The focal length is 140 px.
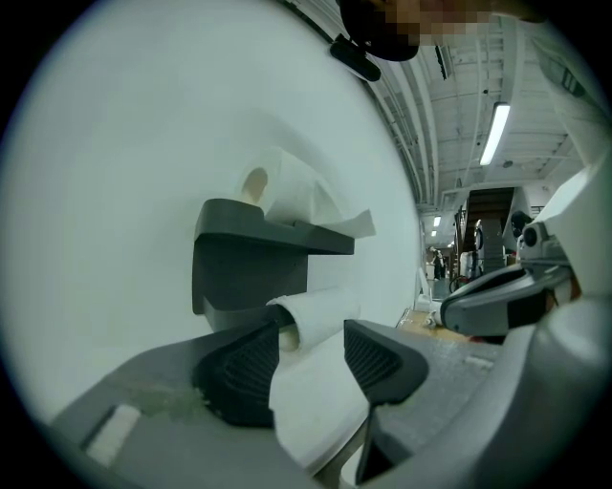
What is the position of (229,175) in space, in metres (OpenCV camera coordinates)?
(-0.097, -0.089, 0.157)

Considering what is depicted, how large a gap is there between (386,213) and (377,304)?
1.431 ft

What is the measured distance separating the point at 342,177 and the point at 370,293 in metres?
0.38

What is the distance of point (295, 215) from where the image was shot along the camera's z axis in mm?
112

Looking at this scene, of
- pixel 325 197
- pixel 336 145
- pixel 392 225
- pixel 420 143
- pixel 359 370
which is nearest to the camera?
pixel 359 370

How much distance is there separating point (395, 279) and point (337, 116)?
0.83 meters

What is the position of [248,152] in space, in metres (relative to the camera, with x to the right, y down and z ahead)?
(-0.084, -0.132, 0.173)

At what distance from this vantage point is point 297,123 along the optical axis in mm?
244

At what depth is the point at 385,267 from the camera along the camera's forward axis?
1.968 feet

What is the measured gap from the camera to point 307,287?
0.24 metres

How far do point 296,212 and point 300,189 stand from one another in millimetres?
18

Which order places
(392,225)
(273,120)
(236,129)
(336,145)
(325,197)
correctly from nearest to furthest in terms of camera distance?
(325,197), (236,129), (273,120), (336,145), (392,225)

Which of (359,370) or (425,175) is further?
(425,175)

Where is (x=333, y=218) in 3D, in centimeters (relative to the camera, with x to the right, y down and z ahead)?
(2.5, -2.7, 13.8)

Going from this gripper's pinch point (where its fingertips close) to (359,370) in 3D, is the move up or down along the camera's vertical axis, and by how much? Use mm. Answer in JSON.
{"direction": "down", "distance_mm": 21}

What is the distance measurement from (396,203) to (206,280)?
108.3cm

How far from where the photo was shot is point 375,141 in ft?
2.23

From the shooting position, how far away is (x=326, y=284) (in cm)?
28.4

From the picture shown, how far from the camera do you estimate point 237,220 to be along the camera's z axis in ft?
0.26

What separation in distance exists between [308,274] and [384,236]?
510 mm

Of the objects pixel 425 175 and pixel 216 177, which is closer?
pixel 216 177

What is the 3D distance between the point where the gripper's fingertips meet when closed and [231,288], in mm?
105

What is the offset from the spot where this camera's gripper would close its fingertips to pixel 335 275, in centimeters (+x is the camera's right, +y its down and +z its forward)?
(5.1, 1.1, 19.8)

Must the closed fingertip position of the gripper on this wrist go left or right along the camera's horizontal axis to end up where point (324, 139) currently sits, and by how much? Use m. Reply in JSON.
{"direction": "right", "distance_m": 0.033}

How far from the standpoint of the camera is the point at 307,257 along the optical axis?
0.793 ft

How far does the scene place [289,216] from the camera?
10.9 cm

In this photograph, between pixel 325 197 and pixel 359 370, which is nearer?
pixel 359 370
